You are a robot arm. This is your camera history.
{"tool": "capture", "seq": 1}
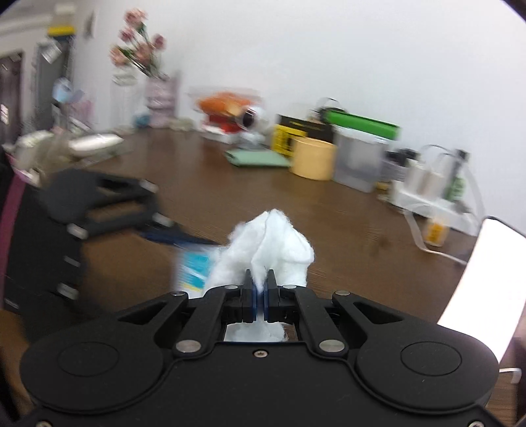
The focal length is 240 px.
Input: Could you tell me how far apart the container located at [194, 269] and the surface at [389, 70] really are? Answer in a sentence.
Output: The Euclidean distance from the container located at [194, 269] to the surface at [389, 70] measures 66.1 centimetres.
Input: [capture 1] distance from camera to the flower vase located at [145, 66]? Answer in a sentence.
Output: The camera's distance to the flower vase located at [145, 66] comes out to 83.7 centimetres.
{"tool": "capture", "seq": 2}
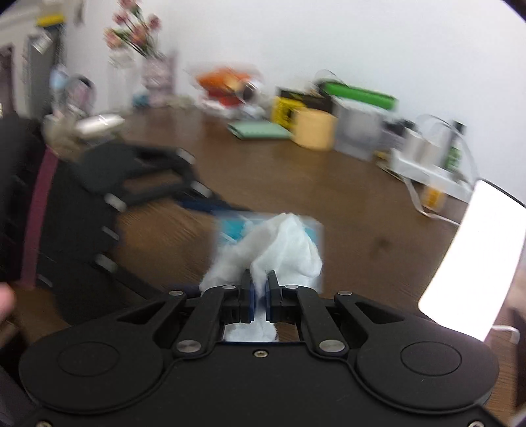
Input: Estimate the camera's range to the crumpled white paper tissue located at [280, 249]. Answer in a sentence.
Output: From where the picture was taken, the crumpled white paper tissue located at [280, 249] is about 14.6 centimetres away.
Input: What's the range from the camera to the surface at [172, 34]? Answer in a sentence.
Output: In camera coordinates, the surface at [172, 34] has a depth of 83.7 centimetres.
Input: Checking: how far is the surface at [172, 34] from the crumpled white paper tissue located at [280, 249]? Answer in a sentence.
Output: The real-world distance between the surface at [172, 34] and the crumpled white paper tissue located at [280, 249] is approximately 115.4 centimetres.
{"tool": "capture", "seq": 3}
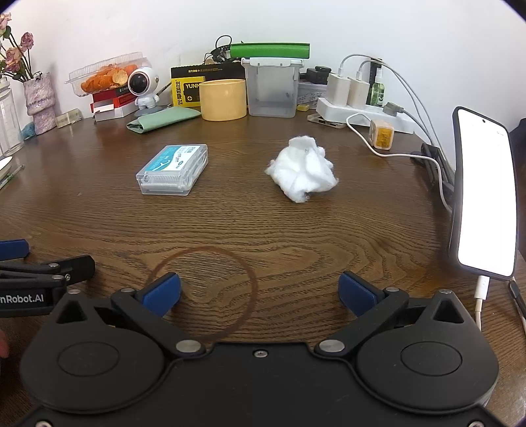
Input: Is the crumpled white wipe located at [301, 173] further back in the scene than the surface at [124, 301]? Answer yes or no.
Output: yes
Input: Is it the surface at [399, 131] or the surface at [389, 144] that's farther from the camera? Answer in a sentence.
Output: Looking at the surface at [399, 131] and the surface at [389, 144], the one further back is the surface at [399, 131].
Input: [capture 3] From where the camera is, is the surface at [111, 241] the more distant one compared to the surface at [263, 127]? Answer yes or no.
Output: no
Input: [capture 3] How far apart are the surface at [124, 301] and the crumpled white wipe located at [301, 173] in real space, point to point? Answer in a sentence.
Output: Measured in 3D, the distance from the surface at [124, 301] to the crumpled white wipe located at [301, 173] is 18.9 centimetres.
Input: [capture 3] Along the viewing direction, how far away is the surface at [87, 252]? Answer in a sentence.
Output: Judging by eye, the surface at [87, 252] is 17.6 centimetres from the camera.
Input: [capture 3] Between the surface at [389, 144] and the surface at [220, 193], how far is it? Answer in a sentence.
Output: The vector from the surface at [220, 193] to the surface at [389, 144] has a length of 27.6 centimetres.
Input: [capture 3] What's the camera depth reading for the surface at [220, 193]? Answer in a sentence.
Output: The camera is separated from the surface at [220, 193] by 24.7 centimetres.
